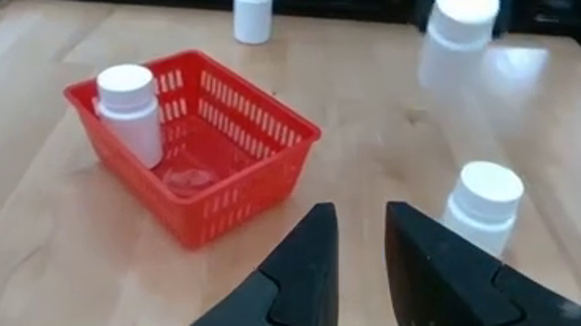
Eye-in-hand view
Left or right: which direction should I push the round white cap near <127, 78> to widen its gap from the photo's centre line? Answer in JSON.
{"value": "left"}

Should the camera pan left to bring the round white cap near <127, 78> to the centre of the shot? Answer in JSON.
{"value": "yes"}

